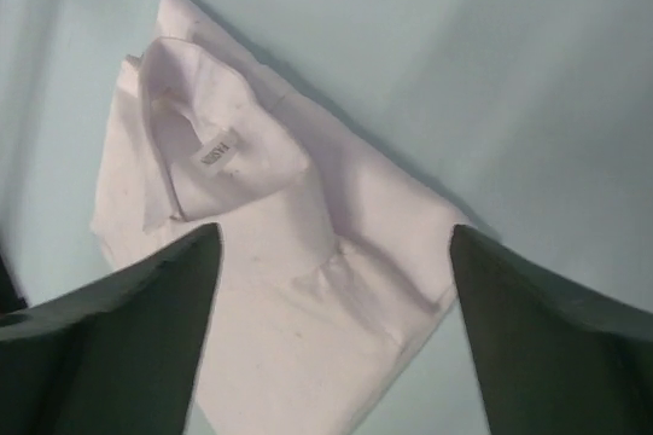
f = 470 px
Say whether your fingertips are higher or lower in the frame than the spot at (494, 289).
Higher
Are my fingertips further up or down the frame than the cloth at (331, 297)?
Up
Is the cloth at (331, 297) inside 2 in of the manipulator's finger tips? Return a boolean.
False
